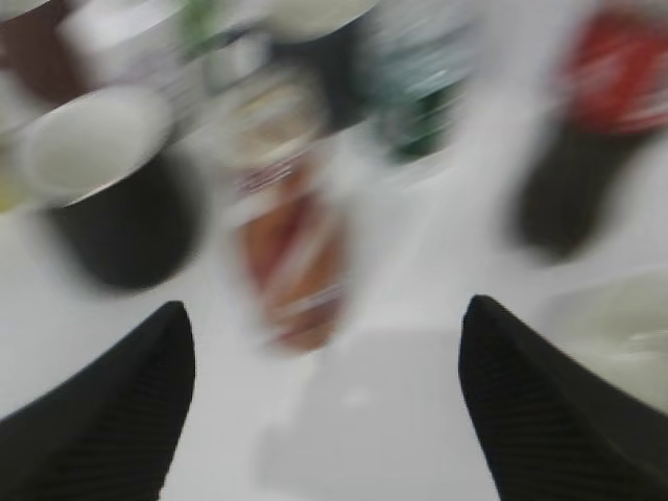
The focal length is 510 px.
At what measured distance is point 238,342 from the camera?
246 mm

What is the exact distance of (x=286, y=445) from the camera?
21.9cm

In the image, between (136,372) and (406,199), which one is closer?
(136,372)

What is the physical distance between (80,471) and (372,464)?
16.2 centimetres

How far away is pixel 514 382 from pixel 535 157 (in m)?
0.20

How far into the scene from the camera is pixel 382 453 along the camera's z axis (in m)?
0.21

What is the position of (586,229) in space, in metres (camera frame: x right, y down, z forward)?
(0.118, -0.001, 0.244)

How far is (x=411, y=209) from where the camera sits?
265 millimetres

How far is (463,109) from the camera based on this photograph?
0.29 metres

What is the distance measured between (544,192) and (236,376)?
0.17 m

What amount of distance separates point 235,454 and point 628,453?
7.46 inches

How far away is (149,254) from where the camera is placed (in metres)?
0.28

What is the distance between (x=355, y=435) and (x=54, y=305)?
0.18m

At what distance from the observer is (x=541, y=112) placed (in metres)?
0.28

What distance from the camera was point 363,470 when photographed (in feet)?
0.69

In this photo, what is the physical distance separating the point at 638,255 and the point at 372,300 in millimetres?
123

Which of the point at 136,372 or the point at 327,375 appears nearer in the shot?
the point at 136,372

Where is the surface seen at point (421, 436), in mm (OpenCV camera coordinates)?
(35, 84, 212)

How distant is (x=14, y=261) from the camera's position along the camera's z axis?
11.51 inches

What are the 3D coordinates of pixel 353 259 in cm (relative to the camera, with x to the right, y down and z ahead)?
(0.9, 1.4, 25.7)
